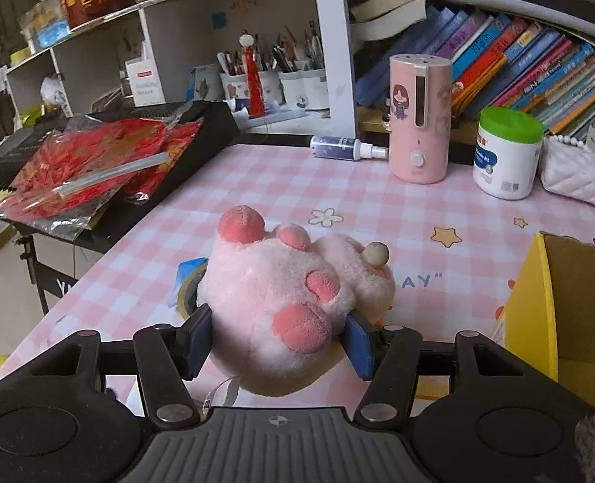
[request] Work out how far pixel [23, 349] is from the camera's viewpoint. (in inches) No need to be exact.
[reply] Approximately 11 inches.
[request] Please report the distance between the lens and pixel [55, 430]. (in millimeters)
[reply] It's roughly 43 millimeters from the lens.
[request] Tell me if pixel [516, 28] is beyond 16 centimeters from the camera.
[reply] Yep
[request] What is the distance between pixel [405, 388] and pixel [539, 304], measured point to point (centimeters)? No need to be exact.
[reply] Somewhere around 13 centimeters.
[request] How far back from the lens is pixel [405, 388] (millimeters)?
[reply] That's 67 millimeters.
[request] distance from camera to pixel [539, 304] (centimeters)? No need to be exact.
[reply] It's 15 centimeters away.
